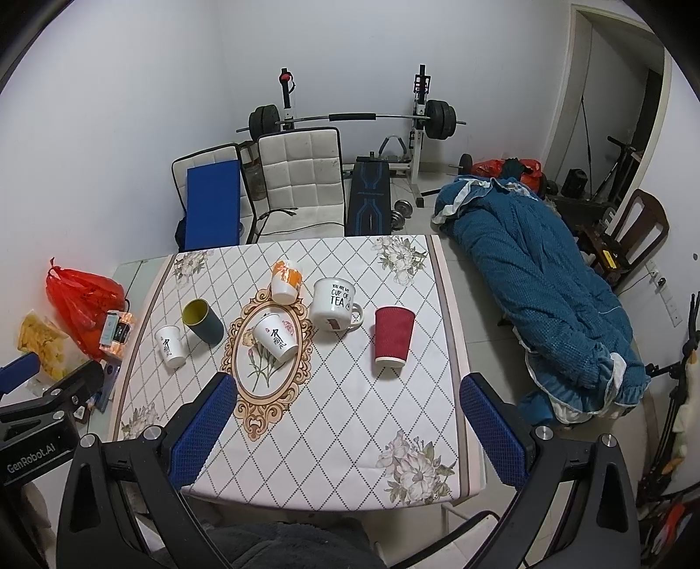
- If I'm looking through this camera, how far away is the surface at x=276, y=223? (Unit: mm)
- 1311 millimeters
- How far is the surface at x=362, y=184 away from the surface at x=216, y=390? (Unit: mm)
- 2020 millimeters
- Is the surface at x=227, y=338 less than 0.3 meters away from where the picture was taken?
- no
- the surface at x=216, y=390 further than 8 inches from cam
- no
